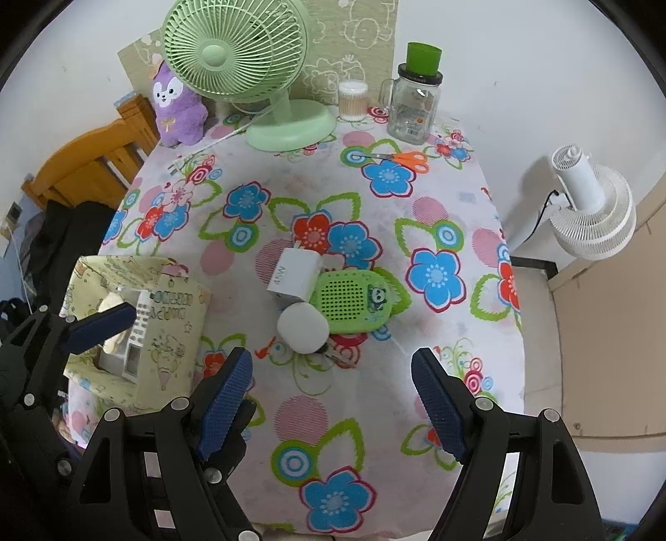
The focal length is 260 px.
Which has more distance from the camera: pixel (x=236, y=323) or pixel (x=465, y=125)? pixel (x=465, y=125)
Which has more distance from the camera: pixel (x=150, y=470) or pixel (x=339, y=132)? pixel (x=339, y=132)
Which has more distance from the camera: pixel (x=493, y=141) or pixel (x=371, y=355)? pixel (x=493, y=141)
Can you tell how far pixel (x=294, y=279) is from the camera? 27.1cm
I'd like to know the distance between pixel (x=371, y=355) and pixel (x=150, y=470). 33.6cm
